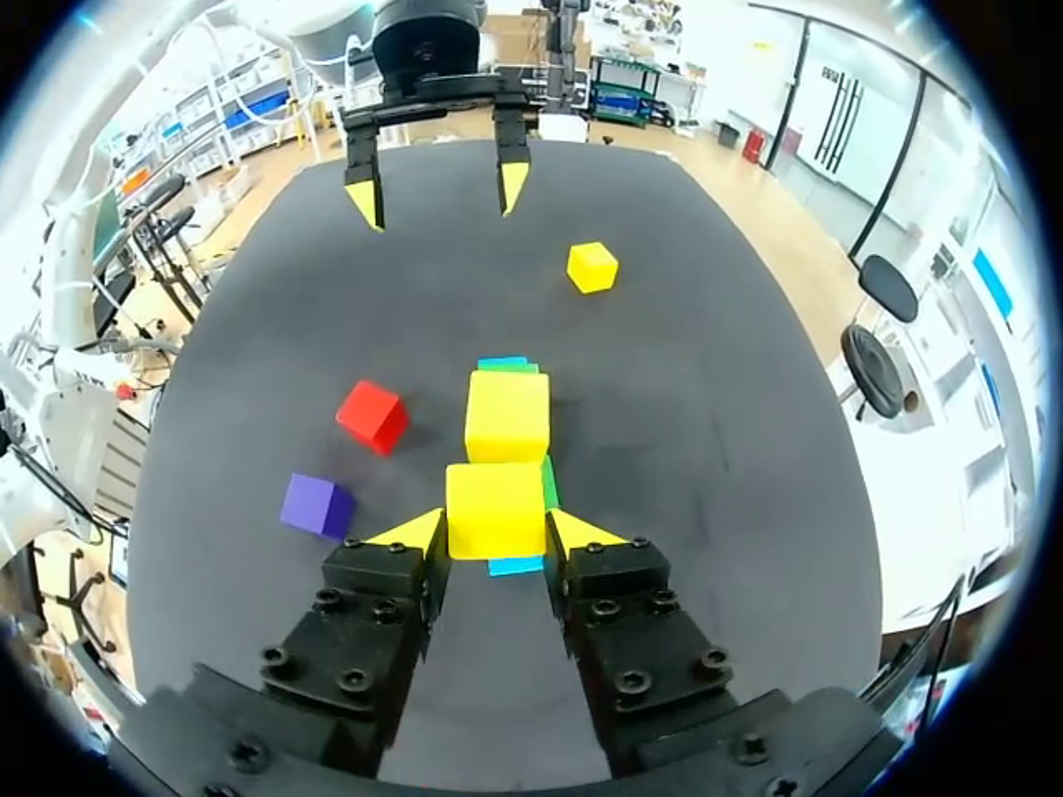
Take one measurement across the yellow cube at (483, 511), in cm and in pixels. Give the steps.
Actual size ≈ 2.9 cm
Opposite edges: (447, 511), (543, 511)
Apparent size = 543 - 447 = 96 px
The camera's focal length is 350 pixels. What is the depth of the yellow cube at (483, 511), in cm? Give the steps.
Distance from the camera = focal length · actual size / apparent size = 350 · 2.9 / 96 = 10.6 cm
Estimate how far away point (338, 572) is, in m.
0.061
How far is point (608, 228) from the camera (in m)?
0.342
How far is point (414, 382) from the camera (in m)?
0.238
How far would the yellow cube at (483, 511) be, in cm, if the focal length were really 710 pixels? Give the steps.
Distance from the camera = focal length · actual size / apparent size = 710 · 2.9 / 96 = 21.4 cm
